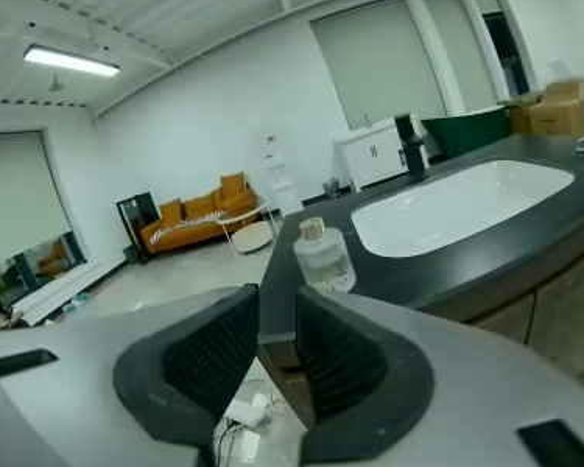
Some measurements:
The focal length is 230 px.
range delta the spot at (212, 182) minus the spot at (231, 101) ... 0.49 m
sensor-to-spot at (405, 38) distance ... 2.32 m
point-to-point distance the spot at (231, 95)–the spot at (217, 245) ... 2.10 m
